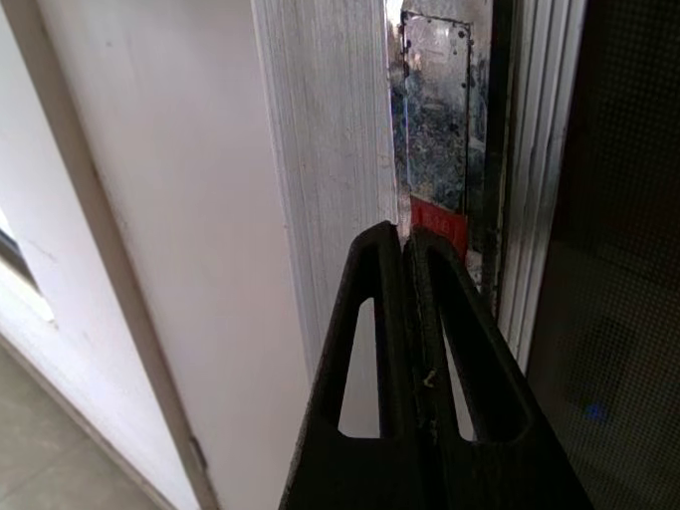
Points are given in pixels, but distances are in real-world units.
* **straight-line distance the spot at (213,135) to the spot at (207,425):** 64cm
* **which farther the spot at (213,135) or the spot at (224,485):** the spot at (224,485)
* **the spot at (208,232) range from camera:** 71cm
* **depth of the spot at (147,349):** 105cm
